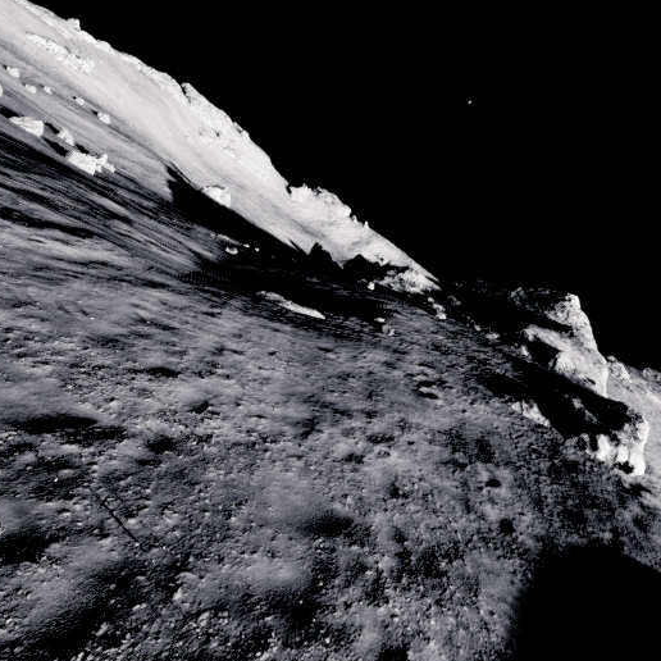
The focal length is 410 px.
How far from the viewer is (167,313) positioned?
1008cm

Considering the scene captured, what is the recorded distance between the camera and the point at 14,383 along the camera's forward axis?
18.3ft

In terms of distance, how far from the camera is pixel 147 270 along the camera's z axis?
1211 cm

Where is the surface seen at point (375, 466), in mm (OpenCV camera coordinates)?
(969, 2922, 8529)

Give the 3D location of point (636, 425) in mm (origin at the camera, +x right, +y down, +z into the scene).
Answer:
(16884, 5312, 22197)

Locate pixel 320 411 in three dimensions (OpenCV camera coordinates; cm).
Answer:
(-23, 193, 953)

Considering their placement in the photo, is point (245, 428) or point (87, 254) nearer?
point (245, 428)

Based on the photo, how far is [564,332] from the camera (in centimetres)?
3775

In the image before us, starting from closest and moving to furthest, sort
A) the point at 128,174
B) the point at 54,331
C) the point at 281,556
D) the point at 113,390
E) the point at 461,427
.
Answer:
1. the point at 281,556
2. the point at 113,390
3. the point at 54,331
4. the point at 461,427
5. the point at 128,174

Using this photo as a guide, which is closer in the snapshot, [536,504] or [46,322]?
[46,322]

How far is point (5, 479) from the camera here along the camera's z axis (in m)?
4.38

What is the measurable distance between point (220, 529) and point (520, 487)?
9.73 metres

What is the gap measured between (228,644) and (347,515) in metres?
3.06

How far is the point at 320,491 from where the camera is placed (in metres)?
6.76

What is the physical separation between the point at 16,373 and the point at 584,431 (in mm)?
20625

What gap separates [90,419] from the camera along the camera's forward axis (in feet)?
18.8

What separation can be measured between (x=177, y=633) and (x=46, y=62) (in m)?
102

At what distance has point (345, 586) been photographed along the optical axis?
16.8 ft

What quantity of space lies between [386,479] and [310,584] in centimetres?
371

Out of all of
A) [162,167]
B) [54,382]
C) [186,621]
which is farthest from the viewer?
[162,167]

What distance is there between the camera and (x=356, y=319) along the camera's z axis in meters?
20.1

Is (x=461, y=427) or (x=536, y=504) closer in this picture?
(x=536, y=504)

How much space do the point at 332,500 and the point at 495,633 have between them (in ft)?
10.0
